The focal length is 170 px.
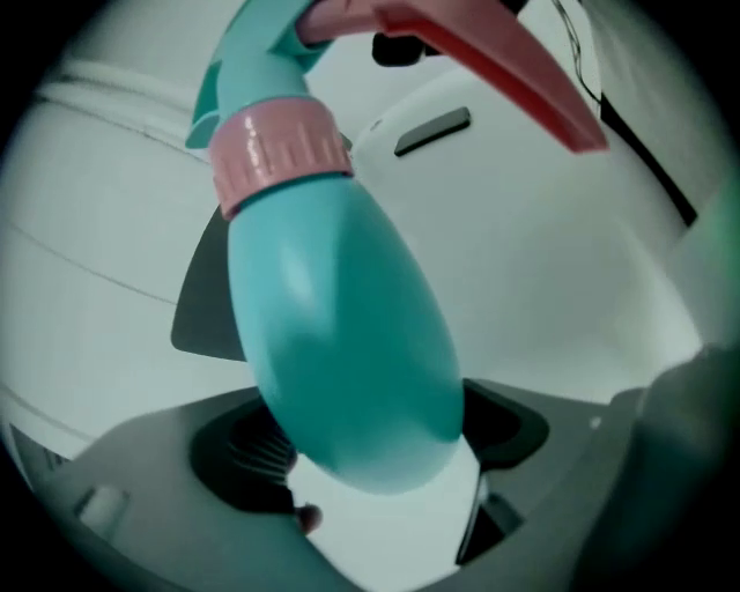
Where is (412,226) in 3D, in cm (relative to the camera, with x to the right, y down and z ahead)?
(5.8, -10.2, 24.2)

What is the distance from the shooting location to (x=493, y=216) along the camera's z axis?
0.159 meters

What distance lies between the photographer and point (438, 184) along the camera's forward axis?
0.224m

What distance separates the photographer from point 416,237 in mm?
230

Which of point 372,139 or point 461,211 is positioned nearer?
point 461,211

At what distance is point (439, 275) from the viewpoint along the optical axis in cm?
19.2

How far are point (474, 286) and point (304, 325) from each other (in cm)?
17.0

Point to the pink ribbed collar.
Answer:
(282, 152)

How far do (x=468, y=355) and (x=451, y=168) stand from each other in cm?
25.8

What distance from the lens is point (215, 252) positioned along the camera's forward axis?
253mm

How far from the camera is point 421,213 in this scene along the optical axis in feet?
0.773

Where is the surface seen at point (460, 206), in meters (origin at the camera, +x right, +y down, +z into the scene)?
(0.110, -0.112, 0.191)

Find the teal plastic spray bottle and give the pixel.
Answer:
(346, 337)

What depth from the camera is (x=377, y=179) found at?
13.81 inches

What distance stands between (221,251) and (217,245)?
0.013 m

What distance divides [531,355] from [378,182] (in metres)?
0.400

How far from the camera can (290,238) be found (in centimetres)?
3.9

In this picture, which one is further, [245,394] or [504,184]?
[504,184]

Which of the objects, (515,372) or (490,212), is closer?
(515,372)
